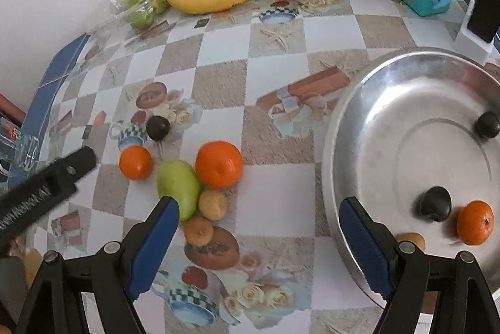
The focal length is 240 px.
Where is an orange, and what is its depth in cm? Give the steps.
Location: (219, 164)
Edges: (219, 140), (219, 188)
Size in pixels = 188 - 140 = 48 px
Real size: about 3.8 cm
Distance from the camera = focal length * real size / size in pixels = 240 * 3.8 / 48 = 19.0 cm
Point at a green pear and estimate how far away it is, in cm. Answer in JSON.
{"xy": [176, 178], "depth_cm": 18.2}
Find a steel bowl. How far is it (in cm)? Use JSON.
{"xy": [402, 135], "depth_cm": 17.8}
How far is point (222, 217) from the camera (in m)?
0.193
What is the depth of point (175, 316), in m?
0.160
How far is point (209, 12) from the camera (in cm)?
31.1
